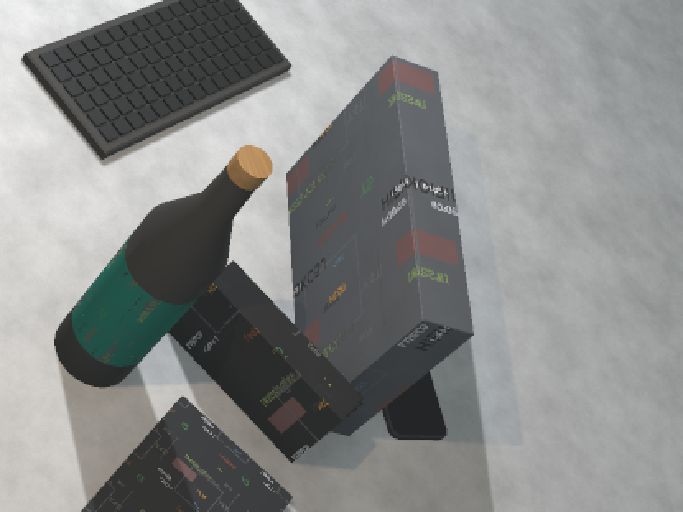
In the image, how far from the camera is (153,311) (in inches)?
46.26

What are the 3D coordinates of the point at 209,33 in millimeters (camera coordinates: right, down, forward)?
(-143, -240, 1568)

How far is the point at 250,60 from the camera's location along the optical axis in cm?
158.1

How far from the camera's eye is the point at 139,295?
116.5 cm

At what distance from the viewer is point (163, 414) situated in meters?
1.293

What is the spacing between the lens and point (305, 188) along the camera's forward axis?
1.491 meters

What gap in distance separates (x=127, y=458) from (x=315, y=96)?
1.817ft

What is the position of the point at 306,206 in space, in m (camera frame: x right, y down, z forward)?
(-0.035, -0.050, 1.477)

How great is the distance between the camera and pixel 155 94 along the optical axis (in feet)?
4.838

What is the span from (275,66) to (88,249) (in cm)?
36.6

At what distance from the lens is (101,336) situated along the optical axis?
121.4 cm

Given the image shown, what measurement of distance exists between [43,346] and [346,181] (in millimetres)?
343

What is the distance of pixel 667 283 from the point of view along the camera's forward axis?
1.802 meters

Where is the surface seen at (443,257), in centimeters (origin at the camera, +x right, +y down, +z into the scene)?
(9.0, 0.1, 128.5)

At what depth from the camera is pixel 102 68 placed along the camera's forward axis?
145.7 cm
